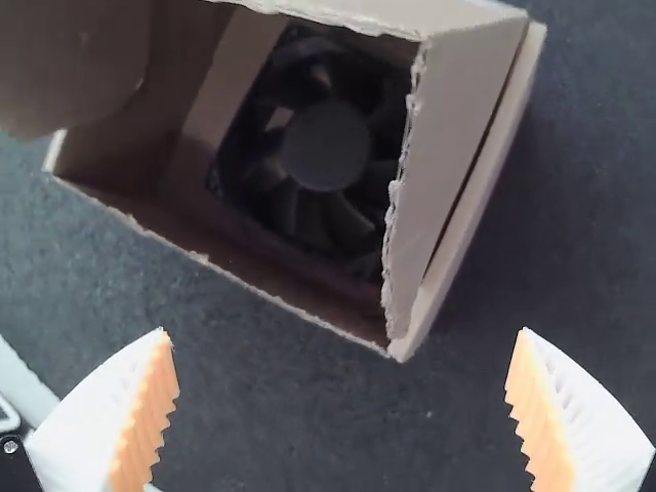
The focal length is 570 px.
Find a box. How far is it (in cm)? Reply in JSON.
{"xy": [147, 82], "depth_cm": 25.4}
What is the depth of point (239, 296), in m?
0.288
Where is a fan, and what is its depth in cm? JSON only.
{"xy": [320, 164], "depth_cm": 24.5}
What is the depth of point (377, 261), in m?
0.242
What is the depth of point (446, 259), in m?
0.186
